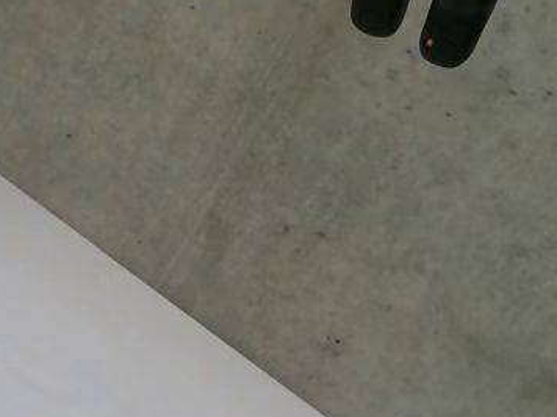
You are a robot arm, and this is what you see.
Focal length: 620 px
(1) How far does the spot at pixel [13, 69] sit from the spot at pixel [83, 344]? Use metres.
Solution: My estimate is 0.460 metres.
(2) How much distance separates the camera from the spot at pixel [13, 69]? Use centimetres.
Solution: The spot at pixel [13, 69] sits about 80.2 centimetres away.
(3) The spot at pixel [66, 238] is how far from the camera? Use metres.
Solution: Roughly 0.737 metres.
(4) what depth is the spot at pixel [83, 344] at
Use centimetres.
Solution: Approximately 52.4 centimetres.
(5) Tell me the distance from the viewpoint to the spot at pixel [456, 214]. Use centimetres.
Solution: The camera is 66.1 centimetres from the spot at pixel [456, 214].
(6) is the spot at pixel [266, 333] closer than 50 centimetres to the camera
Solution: no
